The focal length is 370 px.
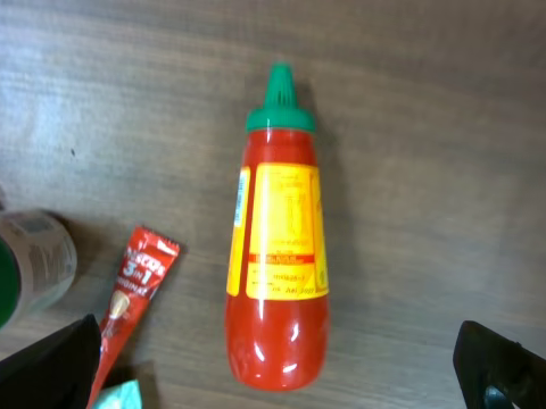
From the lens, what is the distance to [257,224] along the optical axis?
0.20m

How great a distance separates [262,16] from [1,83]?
0.18 m

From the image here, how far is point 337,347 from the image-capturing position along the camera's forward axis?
0.26 metres

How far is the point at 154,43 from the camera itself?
0.794 feet

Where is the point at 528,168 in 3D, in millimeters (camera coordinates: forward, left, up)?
(245, -173, 24)

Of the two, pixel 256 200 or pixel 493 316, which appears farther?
pixel 493 316

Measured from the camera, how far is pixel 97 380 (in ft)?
0.76

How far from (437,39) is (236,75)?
13.5cm

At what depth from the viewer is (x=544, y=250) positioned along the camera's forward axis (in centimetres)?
24.9

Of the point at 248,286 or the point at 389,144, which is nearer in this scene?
the point at 248,286

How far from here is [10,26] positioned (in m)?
0.24

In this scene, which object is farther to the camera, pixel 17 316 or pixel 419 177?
pixel 419 177

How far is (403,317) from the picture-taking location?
9.96 inches

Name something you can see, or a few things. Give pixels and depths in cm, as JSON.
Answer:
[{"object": "sauce bottle", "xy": [280, 267], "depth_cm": 19.5}]

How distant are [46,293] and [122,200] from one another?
0.235 feet

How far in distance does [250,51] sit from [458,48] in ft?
0.45

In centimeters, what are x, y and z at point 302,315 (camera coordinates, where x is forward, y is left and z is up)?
(19.4, -1.5, -5.8)

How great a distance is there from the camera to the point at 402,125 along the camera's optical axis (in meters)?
0.24
